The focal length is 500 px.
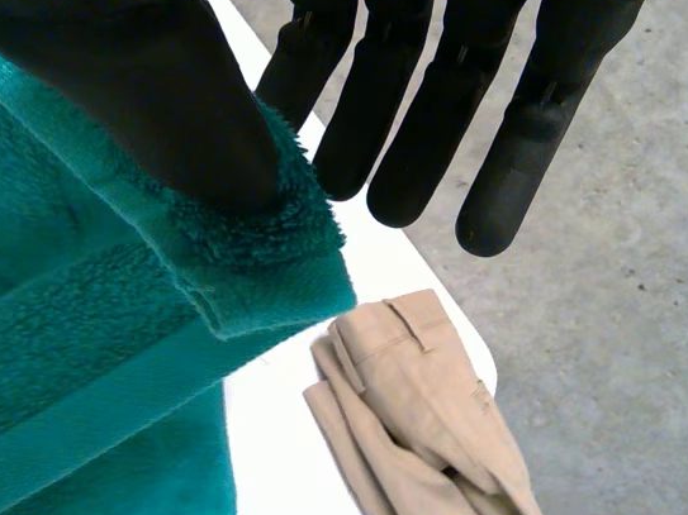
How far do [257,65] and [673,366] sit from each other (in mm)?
656

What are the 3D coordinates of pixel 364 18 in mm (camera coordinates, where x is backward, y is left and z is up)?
(-643, -26, 315)

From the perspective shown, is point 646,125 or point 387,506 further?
point 646,125

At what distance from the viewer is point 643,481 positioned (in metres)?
0.700

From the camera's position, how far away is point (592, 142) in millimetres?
590

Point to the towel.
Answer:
(72, 359)

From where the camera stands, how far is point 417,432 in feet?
1.128

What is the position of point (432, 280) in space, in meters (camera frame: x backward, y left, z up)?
(-0.697, -0.122, -0.031)

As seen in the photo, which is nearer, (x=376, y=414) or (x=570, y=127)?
(x=376, y=414)

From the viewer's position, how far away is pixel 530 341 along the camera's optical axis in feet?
2.282

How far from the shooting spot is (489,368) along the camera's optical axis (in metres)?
0.684

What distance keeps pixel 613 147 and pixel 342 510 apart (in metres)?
0.499

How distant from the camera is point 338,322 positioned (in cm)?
37.5

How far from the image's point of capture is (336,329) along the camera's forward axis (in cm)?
37.7

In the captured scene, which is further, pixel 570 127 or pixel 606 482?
pixel 606 482

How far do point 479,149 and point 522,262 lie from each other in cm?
16.0

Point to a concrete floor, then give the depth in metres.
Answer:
(641, 322), 0.635 metres

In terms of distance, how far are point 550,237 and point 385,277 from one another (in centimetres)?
22.8

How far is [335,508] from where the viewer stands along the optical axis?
341 mm
